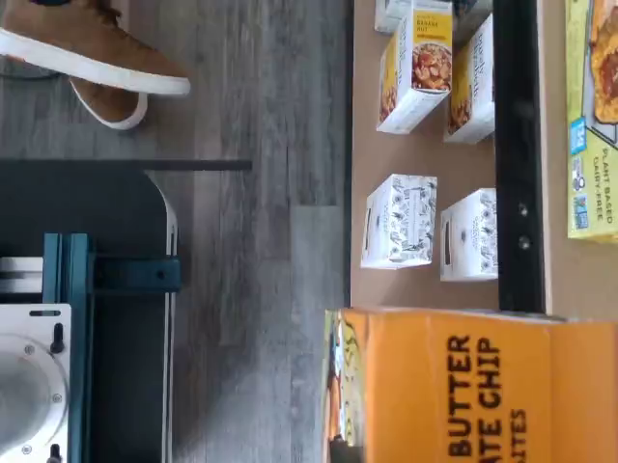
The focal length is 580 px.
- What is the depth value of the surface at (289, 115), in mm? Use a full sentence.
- The surface at (289, 115) lies at roughly 1062 mm from the camera.
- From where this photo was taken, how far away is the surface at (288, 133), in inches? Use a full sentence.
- In camera coordinates, the surface at (288, 133) has a depth of 41.6 in.
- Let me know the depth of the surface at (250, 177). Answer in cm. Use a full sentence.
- The z-distance from the camera to the surface at (250, 177) is 104.1 cm.
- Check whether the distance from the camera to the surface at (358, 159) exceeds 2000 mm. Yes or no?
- No
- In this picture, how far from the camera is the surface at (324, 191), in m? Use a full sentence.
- The camera is separated from the surface at (324, 191) by 1.053 m.
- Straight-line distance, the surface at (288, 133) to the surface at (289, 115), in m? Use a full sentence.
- Between the surface at (288, 133) and the surface at (289, 115), the distance is 0.034 m.
